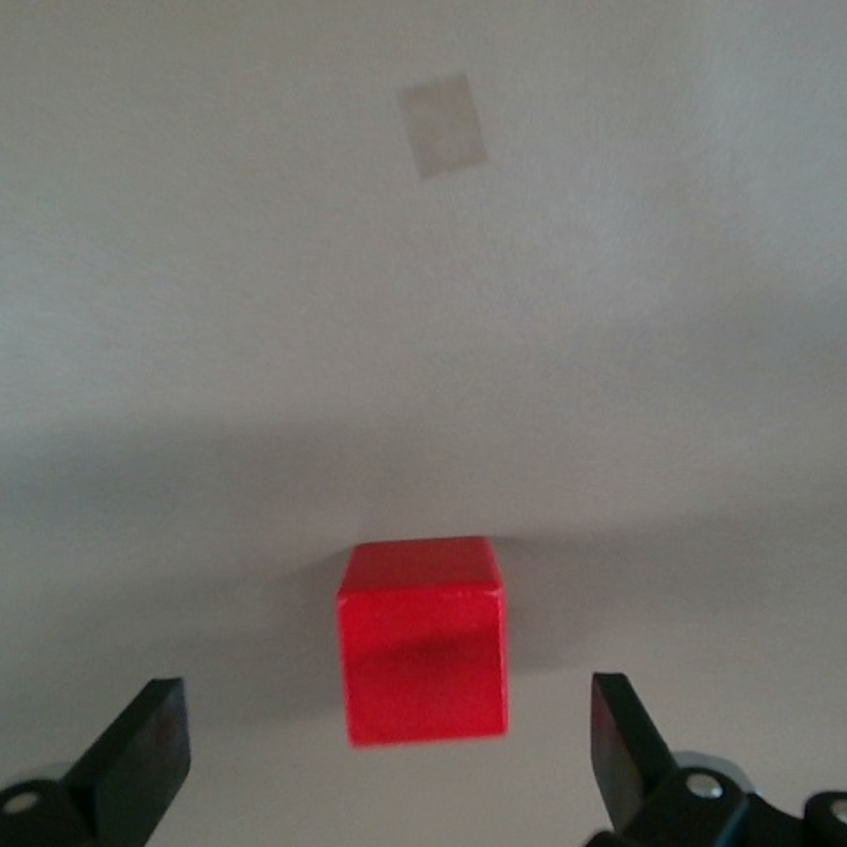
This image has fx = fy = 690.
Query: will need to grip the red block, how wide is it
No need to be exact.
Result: Approximately 0.05 m.
